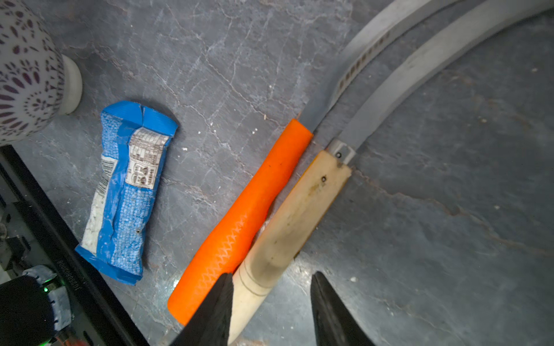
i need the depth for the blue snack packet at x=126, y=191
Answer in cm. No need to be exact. 14 cm
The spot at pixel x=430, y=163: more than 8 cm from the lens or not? yes
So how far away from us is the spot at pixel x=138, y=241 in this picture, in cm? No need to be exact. 15 cm
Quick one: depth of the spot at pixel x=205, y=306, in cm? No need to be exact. 7 cm
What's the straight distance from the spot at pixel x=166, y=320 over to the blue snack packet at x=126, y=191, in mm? 106 mm
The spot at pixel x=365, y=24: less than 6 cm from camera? no
